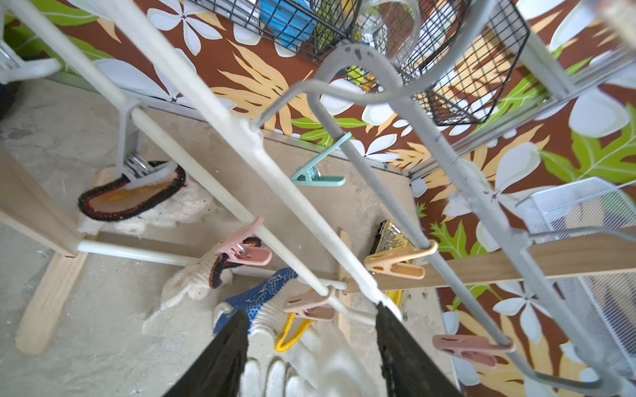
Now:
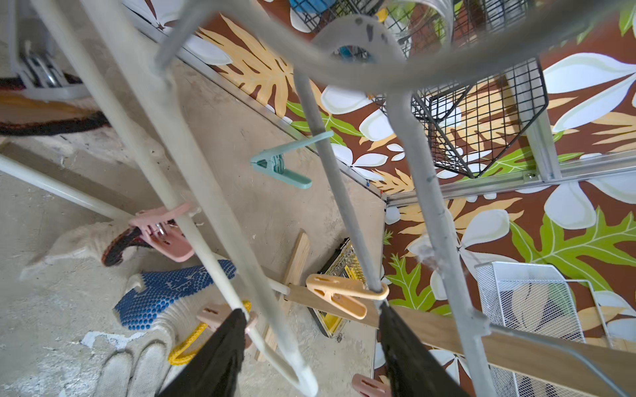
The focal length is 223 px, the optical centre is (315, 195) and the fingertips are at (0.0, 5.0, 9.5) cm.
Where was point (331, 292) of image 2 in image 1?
[389, 264]
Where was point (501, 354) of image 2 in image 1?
[557, 264]
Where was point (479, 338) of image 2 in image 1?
[525, 251]
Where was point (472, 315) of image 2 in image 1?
[511, 233]
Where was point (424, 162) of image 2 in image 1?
[427, 127]
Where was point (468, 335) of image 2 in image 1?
[515, 253]
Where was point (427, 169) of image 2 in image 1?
[431, 131]
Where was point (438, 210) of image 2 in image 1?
[452, 160]
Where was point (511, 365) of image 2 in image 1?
[570, 270]
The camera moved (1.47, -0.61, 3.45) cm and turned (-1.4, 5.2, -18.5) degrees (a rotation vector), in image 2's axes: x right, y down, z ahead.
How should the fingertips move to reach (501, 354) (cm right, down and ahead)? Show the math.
Match in image 1: (557, 264)
Lens distortion: small, but non-square pixels can throw off triangulation
Depth by eye: about 17.0 cm
Right of the camera: about 14.2 cm
Down from the camera: about 11.4 cm
Offset = (right, down, depth) - fingertips = (14.2, 11.4, 17.0) - (0.0, 5.0, 9.5) = (14.2, 6.4, 7.5) cm
Would the fingertips close on that exact spot? no
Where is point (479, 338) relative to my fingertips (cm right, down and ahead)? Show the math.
Match in image 1: (525, 251)
Lens distortion: small, but non-square pixels can throw off triangulation
Depth by eye: about 12.4 cm
Right of the camera: about 9.2 cm
Down from the camera: about 7.5 cm
Offset = (right, down, depth) - fingertips = (9.2, 7.5, 12.4) - (0.0, 5.0, 9.5) = (9.2, 2.5, 2.9) cm
Would the fingertips close on that exact spot? no
